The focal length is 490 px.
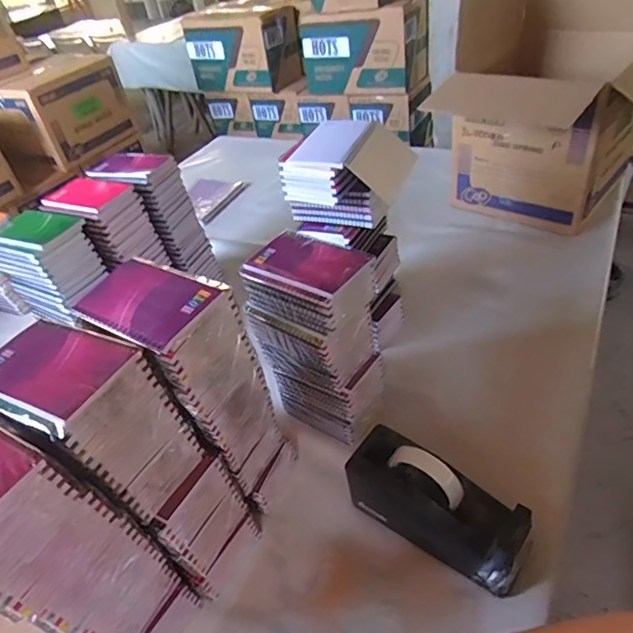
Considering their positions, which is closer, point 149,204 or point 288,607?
point 288,607

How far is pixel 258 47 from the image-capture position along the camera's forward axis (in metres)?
1.922

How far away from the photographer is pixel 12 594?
1.119 feet

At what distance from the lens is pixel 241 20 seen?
6.179 feet

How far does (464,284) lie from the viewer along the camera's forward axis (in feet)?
3.081

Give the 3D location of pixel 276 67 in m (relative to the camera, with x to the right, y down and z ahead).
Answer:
(-0.160, -1.013, 2.024)

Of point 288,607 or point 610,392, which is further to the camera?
point 610,392

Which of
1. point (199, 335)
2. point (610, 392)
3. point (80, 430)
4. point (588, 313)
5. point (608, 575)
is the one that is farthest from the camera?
point (610, 392)

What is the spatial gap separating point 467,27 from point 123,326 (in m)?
1.035

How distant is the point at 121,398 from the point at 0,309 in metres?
0.819

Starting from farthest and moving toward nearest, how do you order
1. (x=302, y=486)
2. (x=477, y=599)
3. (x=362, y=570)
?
(x=302, y=486)
(x=362, y=570)
(x=477, y=599)

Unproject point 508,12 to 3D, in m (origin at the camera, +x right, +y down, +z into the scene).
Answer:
(0.387, -0.612, 1.003)

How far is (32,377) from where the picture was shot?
392mm

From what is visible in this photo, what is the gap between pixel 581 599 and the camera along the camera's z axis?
1.173 meters

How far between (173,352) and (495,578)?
1.310ft

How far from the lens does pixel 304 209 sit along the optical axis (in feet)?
2.386

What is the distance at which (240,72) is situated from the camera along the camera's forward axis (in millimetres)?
2047

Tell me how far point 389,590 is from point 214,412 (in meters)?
0.284

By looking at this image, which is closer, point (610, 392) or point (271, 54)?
point (610, 392)

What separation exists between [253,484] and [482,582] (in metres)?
0.280

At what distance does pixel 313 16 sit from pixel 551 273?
142.7 centimetres

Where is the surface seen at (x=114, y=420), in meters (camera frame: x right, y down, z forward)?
(-0.166, 0.086, 0.403)

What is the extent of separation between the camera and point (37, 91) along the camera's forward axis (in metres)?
1.592
